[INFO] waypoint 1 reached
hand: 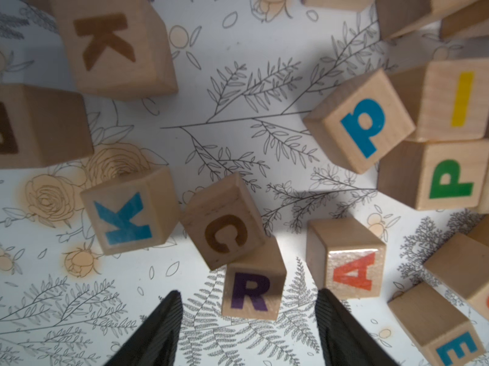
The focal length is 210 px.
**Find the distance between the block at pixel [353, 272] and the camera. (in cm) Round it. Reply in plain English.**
Depth: 10 centimeters.

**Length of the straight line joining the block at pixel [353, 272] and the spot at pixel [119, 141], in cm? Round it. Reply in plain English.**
Estimated: 14 centimeters.

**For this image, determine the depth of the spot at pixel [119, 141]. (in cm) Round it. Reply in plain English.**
About 11 centimeters from the camera.

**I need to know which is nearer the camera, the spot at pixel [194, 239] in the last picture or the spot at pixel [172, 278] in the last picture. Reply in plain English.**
It looks like the spot at pixel [194, 239] in the last picture is nearer.

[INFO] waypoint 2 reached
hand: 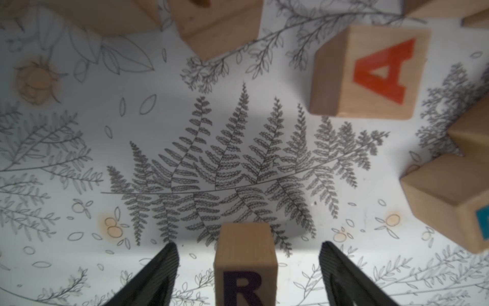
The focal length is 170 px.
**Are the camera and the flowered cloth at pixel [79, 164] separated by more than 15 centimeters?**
no

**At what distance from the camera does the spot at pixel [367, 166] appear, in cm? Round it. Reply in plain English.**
About 10 centimeters.

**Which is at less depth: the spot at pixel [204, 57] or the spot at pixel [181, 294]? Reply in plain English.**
The spot at pixel [204, 57], it seems.

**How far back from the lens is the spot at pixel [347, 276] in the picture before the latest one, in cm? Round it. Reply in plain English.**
Maybe 10 centimeters.

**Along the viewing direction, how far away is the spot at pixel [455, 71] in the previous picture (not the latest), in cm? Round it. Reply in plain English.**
Estimated at 8 centimeters.

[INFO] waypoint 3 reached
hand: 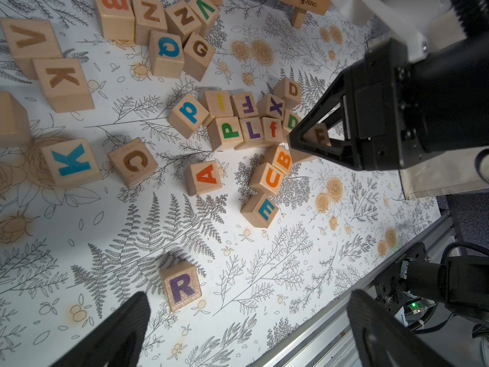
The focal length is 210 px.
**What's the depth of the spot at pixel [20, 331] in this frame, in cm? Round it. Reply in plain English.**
It's about 16 centimeters away.

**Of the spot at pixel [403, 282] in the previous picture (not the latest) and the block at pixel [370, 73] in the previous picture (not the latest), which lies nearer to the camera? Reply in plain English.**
That would be the block at pixel [370, 73] in the previous picture (not the latest).

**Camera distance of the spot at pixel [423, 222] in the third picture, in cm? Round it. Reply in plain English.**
I'd estimate 50 centimeters.

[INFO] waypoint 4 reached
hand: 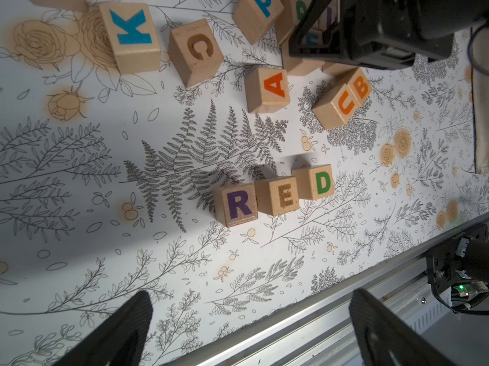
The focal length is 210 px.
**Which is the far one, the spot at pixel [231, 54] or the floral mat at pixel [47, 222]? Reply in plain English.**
Farther: the spot at pixel [231, 54]

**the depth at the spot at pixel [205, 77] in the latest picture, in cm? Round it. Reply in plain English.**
Around 18 centimeters.

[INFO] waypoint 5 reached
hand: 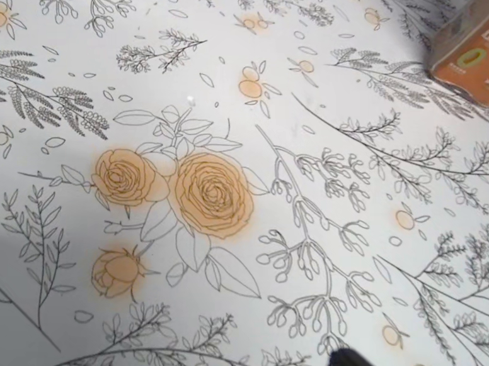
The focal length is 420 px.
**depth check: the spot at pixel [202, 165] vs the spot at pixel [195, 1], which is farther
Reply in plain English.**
That would be the spot at pixel [195, 1].

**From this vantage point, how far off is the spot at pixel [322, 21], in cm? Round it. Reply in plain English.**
Approximately 29 centimeters.

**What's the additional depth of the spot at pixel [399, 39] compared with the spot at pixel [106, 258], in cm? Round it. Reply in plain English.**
About 14 centimeters further away.

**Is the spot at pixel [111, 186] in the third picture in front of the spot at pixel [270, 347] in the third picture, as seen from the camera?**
yes

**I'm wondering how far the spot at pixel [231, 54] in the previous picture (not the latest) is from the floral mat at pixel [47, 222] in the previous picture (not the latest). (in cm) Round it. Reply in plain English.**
That's roughly 19 centimeters.

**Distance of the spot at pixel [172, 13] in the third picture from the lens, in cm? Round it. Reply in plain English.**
The camera is 22 centimeters from the spot at pixel [172, 13] in the third picture.

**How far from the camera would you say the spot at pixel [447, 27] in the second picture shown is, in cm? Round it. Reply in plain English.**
That's 8 centimeters.

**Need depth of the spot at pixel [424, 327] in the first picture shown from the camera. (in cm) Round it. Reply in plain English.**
The camera is 12 centimeters from the spot at pixel [424, 327] in the first picture shown.

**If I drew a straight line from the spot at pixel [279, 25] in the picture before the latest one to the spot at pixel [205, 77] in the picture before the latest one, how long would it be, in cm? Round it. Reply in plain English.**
Close to 9 centimeters.

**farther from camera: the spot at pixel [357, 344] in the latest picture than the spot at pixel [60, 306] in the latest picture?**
yes

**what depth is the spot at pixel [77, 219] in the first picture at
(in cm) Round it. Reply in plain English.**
The camera is 12 centimeters from the spot at pixel [77, 219] in the first picture.

